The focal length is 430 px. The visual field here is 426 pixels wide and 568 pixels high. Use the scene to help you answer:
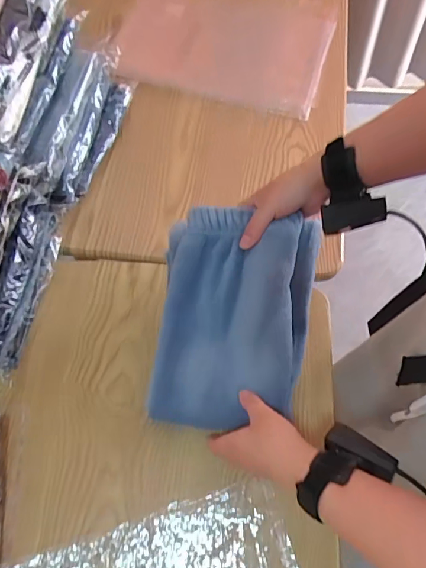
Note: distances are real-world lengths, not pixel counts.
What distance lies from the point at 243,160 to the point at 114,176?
8.41 inches

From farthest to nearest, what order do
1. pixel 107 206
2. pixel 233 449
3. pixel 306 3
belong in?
pixel 306 3, pixel 107 206, pixel 233 449

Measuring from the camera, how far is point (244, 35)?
3.109 feet

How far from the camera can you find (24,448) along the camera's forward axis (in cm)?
53.7

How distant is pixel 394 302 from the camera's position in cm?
56.5

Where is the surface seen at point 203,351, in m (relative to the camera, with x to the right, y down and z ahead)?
(-0.010, 0.080, 0.495)

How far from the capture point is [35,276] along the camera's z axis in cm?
60.3

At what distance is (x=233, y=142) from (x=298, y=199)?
28.7 cm

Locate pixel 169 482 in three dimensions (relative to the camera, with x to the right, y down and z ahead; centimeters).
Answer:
(-5.3, 24.4, 51.1)

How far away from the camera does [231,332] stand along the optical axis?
0.493 m

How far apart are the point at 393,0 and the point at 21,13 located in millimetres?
1415

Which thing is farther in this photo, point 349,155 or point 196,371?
point 196,371

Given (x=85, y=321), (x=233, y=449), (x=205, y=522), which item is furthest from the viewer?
(x=85, y=321)

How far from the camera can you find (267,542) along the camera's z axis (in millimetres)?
482

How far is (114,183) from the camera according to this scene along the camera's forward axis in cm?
71.3

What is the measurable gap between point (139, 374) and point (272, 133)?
46.1 centimetres

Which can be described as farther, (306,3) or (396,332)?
(306,3)

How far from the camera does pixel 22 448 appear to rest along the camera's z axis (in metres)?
0.537

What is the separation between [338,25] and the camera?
35.69 inches

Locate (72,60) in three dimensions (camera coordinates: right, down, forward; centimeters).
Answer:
(-20.0, -32.0, 64.8)

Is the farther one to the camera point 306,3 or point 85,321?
point 306,3

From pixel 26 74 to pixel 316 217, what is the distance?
0.374m

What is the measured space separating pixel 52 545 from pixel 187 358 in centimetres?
25.7
